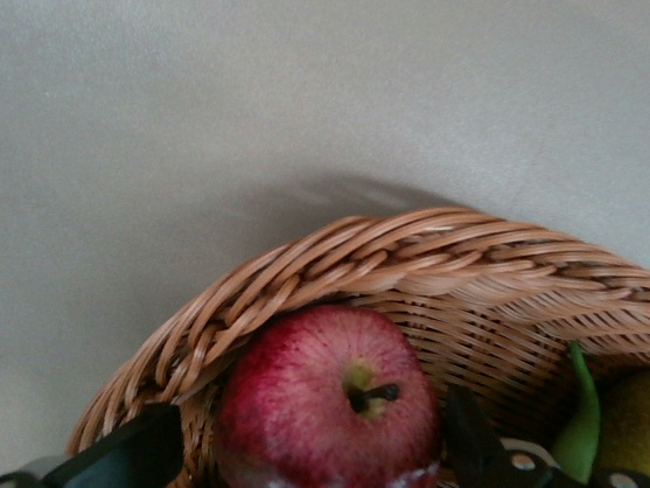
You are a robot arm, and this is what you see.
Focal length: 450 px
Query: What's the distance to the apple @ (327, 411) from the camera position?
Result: 0.125 m.
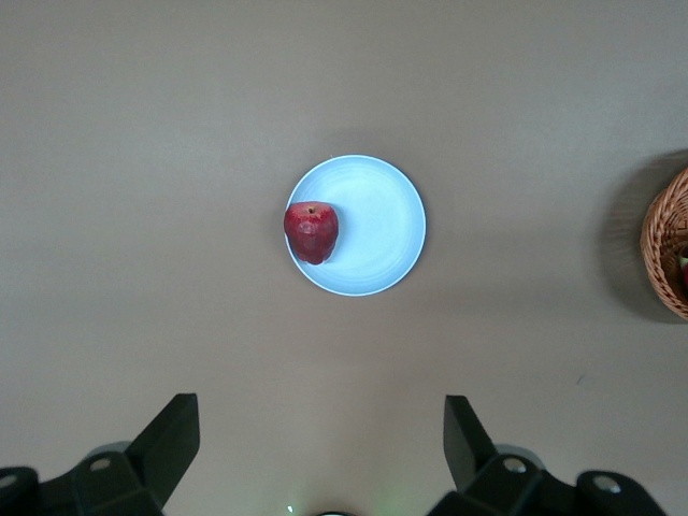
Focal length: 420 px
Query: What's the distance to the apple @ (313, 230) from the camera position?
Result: 0.548 m.
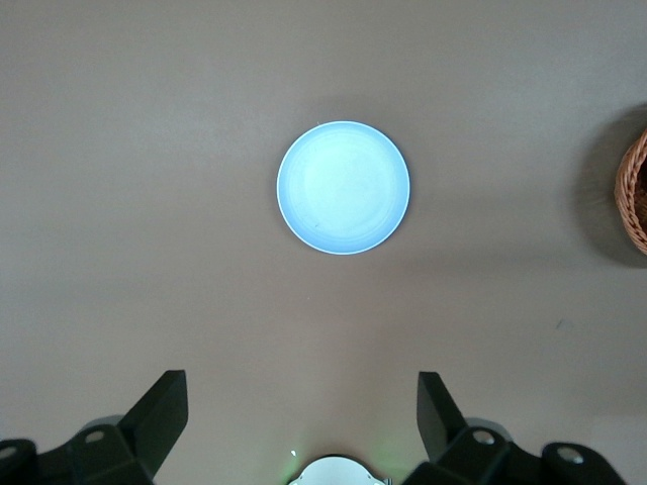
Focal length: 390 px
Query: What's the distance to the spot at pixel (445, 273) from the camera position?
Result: 0.629 m.
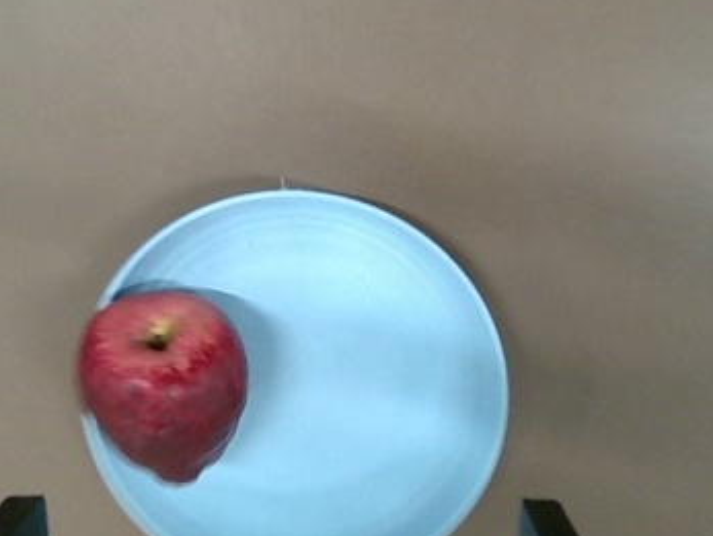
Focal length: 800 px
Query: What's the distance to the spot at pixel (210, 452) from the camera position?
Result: 0.350 m.
